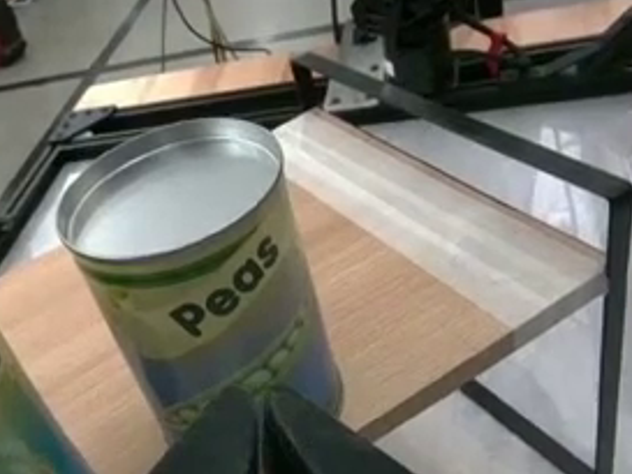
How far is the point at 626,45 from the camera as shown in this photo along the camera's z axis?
2.088 feet

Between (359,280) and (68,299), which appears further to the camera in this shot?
(68,299)

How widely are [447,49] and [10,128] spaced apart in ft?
8.601

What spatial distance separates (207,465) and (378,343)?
8.16 inches

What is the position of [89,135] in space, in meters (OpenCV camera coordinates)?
(-0.241, -0.108, 0.773)

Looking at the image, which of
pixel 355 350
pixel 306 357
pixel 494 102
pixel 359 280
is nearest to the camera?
pixel 306 357

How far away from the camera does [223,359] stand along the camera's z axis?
0.209m

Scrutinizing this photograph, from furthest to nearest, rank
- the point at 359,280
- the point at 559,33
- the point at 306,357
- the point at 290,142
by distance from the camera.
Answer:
the point at 559,33 > the point at 290,142 > the point at 359,280 > the point at 306,357

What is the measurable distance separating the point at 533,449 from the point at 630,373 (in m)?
0.073

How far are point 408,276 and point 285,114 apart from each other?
447 millimetres

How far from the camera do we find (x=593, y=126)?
0.624 metres

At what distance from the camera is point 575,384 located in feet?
1.422

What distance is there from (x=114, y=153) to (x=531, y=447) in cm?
28.3

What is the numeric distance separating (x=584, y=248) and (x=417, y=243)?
0.061 meters

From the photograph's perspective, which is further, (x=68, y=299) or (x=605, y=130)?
(x=605, y=130)

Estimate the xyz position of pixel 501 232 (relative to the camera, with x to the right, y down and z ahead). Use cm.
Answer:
(7.2, -0.1, 31.7)

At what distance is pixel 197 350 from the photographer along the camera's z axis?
20.4 centimetres

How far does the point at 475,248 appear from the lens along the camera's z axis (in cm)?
31.2

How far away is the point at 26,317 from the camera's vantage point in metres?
0.332

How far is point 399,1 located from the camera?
0.623m

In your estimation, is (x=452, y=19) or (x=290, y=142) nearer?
(x=290, y=142)

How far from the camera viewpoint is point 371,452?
83 millimetres

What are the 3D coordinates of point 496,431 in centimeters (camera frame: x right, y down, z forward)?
(9.5, 10.5, 41.9)
